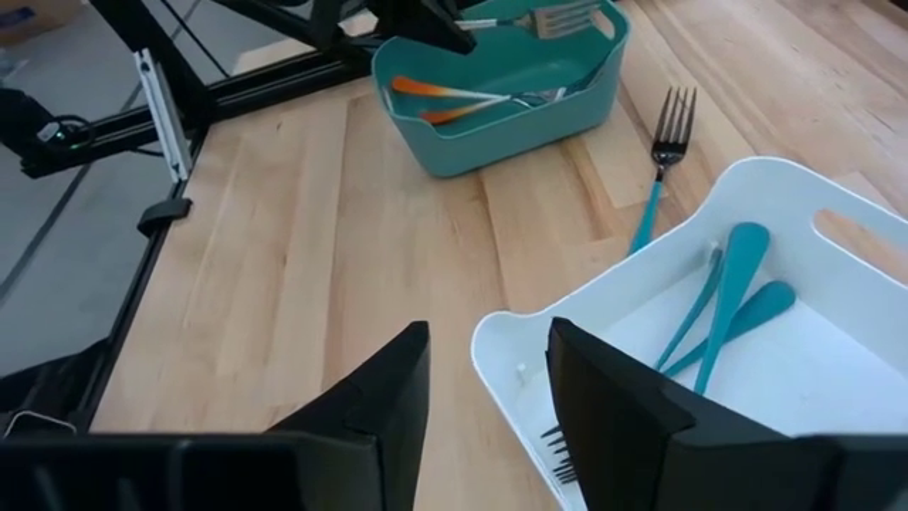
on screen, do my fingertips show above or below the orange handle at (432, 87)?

below

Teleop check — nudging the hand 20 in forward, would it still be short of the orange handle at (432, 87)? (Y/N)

N

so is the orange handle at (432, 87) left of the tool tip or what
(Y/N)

Y

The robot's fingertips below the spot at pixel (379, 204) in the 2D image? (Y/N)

Y

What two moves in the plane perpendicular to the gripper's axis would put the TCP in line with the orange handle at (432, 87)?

left by 1.2 in and up by 2.1 in

